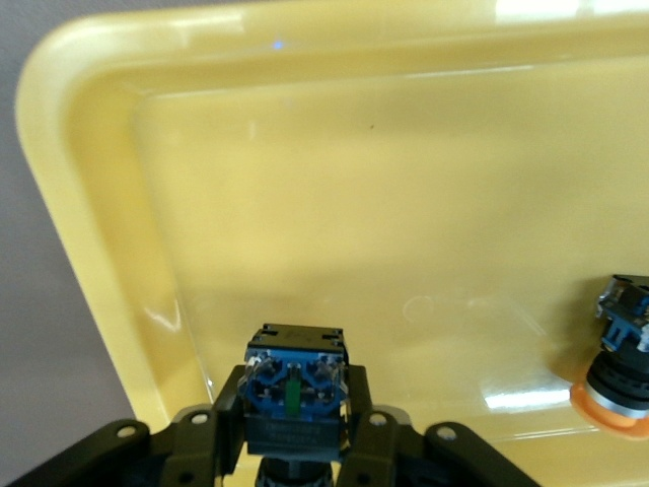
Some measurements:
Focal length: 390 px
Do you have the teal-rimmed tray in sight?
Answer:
No
At which pixel can you see a yellow tray, and how far away, in mm?
Answer:
<304, 183>, 165 mm
